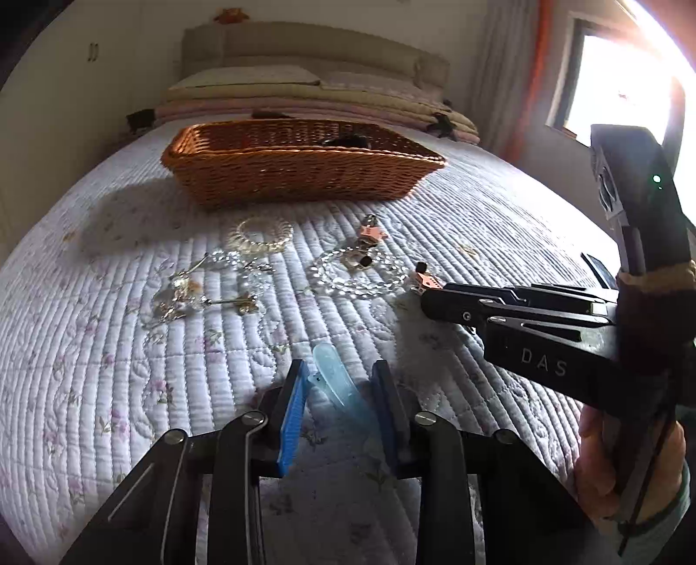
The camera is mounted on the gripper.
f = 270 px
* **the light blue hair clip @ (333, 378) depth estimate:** 0.12 m
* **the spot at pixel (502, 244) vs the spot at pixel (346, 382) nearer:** The spot at pixel (346, 382)
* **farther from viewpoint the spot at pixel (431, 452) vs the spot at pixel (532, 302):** The spot at pixel (532, 302)
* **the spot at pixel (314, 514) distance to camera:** 0.08 m
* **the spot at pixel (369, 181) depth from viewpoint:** 0.26 m
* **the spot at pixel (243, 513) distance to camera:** 0.04 m
